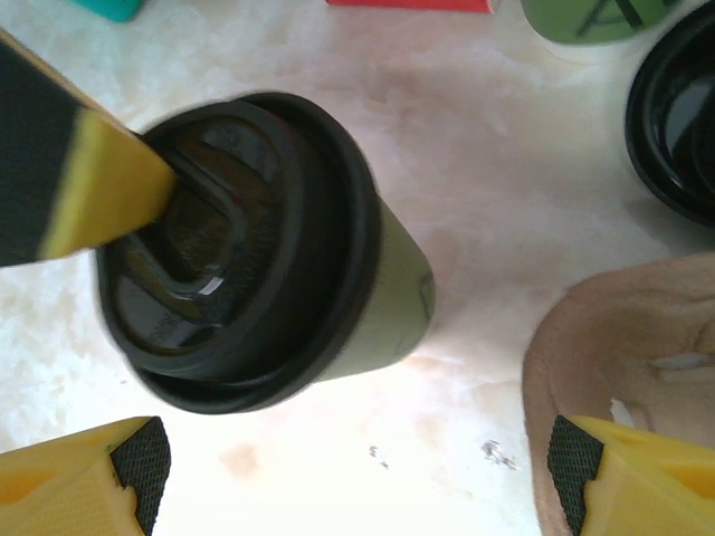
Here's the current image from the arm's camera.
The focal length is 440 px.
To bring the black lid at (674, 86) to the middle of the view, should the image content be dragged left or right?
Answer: left
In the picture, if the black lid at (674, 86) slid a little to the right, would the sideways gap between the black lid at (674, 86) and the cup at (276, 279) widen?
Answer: yes
